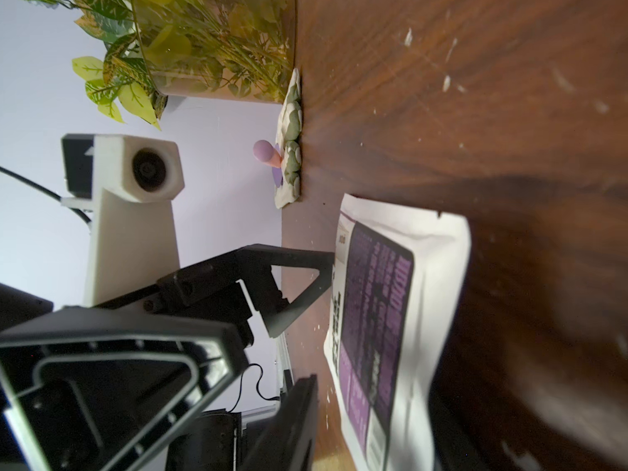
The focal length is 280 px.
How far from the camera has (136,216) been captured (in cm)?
16.5

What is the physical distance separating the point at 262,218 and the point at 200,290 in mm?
449

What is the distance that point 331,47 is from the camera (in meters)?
0.19

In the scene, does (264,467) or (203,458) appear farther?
(203,458)

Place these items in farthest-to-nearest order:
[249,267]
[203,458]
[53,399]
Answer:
[203,458] → [249,267] → [53,399]

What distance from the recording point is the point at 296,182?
0.33 m

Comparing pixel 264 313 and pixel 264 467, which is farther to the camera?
pixel 264 313

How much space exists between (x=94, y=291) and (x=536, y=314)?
0.18 m

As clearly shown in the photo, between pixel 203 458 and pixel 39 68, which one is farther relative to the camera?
pixel 39 68

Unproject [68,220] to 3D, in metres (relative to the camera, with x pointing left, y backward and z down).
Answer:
(0.464, -0.595, -0.027)

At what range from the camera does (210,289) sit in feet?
0.61

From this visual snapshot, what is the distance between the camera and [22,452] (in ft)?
0.34

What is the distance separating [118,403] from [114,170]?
0.326 feet

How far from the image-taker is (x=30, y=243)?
1.963 feet

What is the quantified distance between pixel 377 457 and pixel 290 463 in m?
0.04

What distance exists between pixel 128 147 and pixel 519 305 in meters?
0.18

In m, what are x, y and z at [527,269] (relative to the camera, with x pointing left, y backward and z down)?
(-0.046, -0.055, 0.007)

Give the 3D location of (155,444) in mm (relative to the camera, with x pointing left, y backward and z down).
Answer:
(55, -105, 68)

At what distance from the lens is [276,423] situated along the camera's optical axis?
7.6 centimetres

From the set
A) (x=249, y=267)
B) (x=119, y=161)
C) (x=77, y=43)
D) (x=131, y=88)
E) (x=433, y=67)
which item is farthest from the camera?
(x=77, y=43)

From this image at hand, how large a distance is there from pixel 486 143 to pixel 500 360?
5.0 centimetres

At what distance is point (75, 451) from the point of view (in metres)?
0.11

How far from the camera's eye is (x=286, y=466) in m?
0.07
